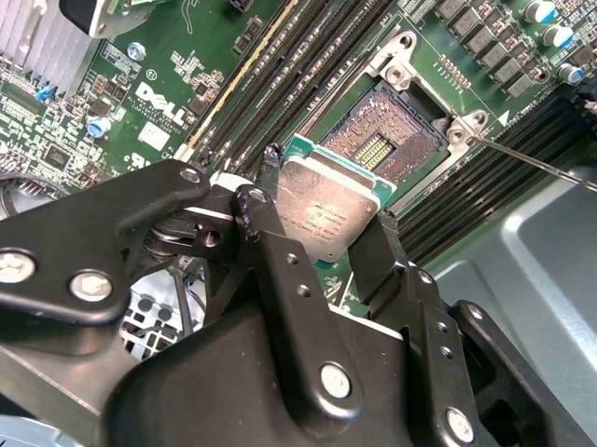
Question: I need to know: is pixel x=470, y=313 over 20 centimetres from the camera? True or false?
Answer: false

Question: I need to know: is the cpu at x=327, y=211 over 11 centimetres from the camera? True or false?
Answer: true

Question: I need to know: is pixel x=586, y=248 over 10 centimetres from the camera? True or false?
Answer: true

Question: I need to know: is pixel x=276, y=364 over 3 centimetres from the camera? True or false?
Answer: true

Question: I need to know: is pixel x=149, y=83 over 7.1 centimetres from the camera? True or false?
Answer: true

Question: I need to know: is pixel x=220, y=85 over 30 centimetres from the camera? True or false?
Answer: false

